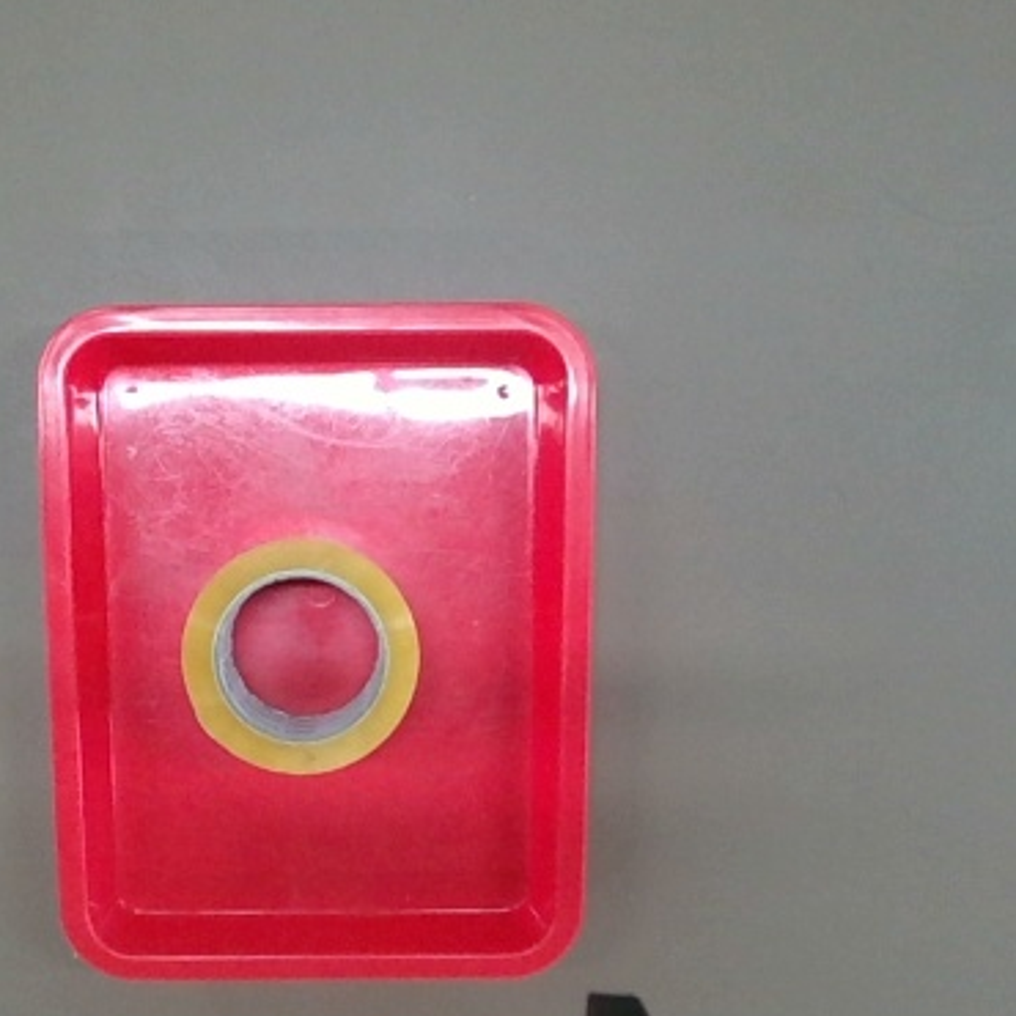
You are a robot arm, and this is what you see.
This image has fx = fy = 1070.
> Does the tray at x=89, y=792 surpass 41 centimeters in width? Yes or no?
no
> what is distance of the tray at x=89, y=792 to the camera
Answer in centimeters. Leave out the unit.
53.6
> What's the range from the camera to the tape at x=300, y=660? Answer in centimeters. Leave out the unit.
54.7
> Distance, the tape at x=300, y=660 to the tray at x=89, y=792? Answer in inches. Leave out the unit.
4.9
